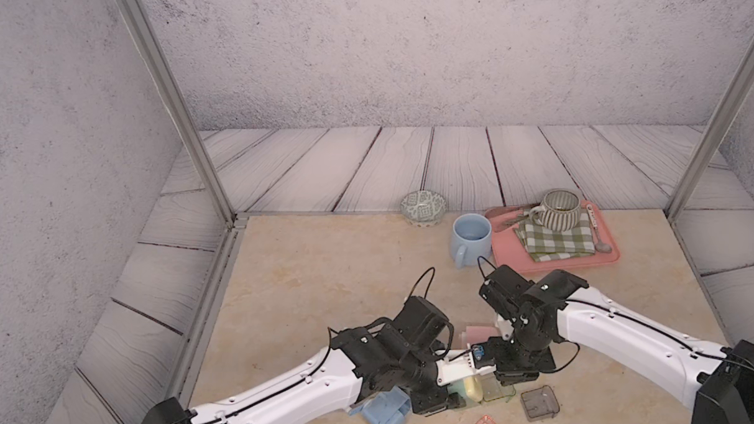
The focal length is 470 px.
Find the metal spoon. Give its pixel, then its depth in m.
(602, 248), 1.144 m
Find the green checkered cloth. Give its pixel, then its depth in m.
(541, 244), 1.147 m
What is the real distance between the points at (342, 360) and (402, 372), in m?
0.092
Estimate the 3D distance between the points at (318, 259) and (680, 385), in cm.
85.7
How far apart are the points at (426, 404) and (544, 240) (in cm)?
60.4
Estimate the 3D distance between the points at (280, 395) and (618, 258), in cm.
89.7
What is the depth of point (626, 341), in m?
0.529
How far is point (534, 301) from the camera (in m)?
0.604
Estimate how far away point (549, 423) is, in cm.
88.0
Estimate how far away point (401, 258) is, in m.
1.144
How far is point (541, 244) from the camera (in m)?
1.150
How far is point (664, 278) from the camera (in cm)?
110.4
